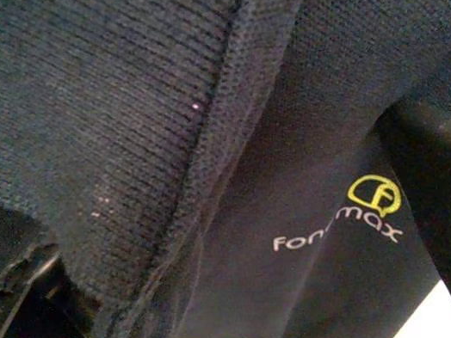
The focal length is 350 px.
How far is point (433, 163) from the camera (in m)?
0.078
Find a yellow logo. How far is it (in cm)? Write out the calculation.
Position in the image: (387, 191)
Opposite edges: (355, 181), (400, 206)
Size in the image = sqrt((400 - 355)^2 + (206 - 181)^2) = 51 px
Real size: about 1.7 cm
Depth = focal length * real size / size in the image = 350 * 1.7 / 51 = 11.7 cm
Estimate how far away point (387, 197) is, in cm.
11.8
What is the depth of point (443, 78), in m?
0.093
